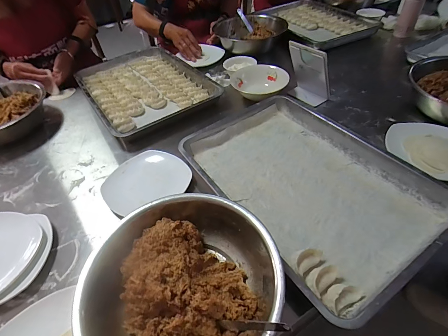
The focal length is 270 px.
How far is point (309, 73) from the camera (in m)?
0.718
